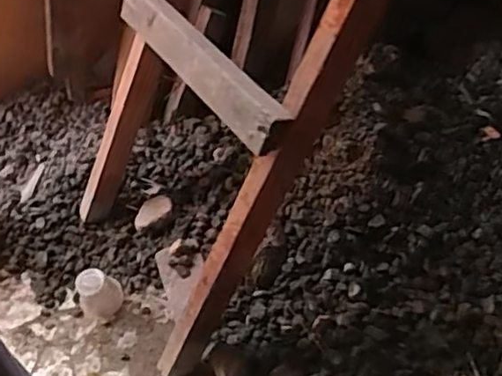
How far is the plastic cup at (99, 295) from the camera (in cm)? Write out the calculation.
Opposite edges: (99, 269), (99, 321)
True span ≈ 10.0 cm
Span in the image = 321 - 269 = 52 px
Focal length ≈ 620 px
Distance from the camera = focal length * true span / span in the image = 620 * 10.0 / 52 = 119.2 cm
